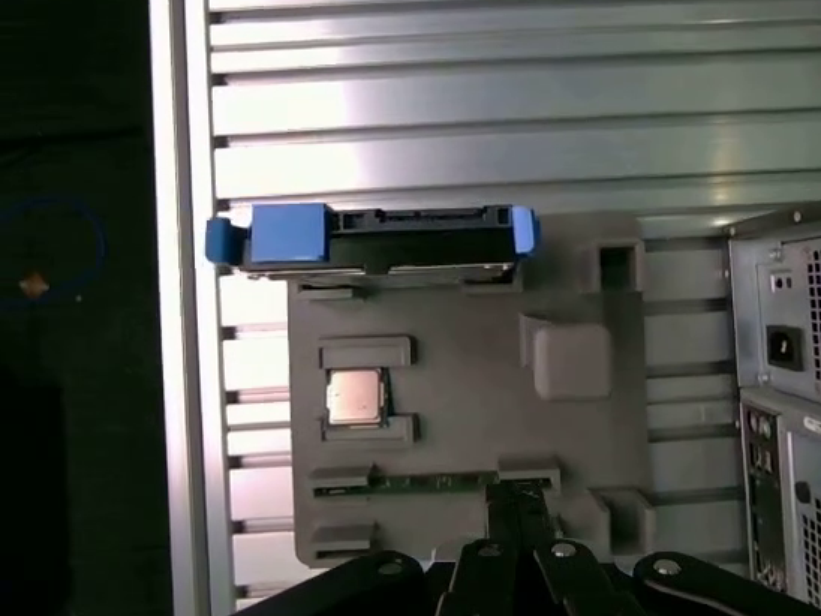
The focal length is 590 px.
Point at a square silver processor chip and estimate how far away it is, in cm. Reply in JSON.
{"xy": [354, 391], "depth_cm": 34.9}
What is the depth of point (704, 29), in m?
0.379
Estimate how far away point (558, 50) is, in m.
0.375
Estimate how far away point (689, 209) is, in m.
0.376
